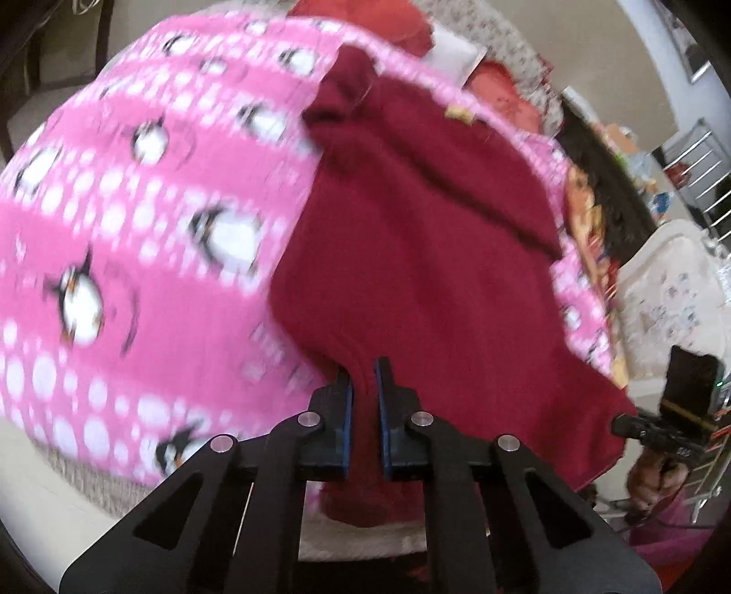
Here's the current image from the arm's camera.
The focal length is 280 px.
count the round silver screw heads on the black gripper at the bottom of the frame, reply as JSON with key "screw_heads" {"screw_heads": 4}
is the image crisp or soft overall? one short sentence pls The image is soft, with blurry detail across the scene.
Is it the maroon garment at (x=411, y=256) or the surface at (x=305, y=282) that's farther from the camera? The maroon garment at (x=411, y=256)
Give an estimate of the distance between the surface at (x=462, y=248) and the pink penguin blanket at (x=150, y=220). About 25.7 centimetres
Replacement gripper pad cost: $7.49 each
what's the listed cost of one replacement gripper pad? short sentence One replacement gripper pad costs $7.49.
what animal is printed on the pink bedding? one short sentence The pink bedding is printed with penguins.
